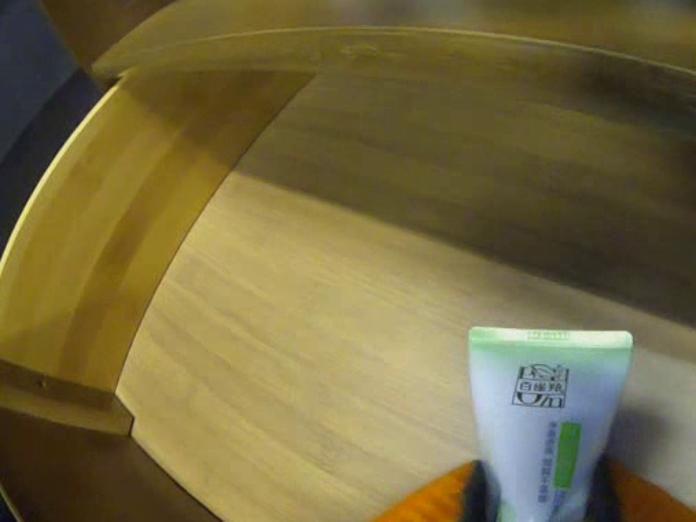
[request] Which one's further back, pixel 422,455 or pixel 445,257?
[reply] Pixel 445,257
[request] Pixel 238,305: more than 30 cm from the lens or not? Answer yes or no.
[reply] No
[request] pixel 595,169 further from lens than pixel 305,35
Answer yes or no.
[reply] Yes
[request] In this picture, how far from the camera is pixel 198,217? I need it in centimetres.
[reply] Around 25.1 cm
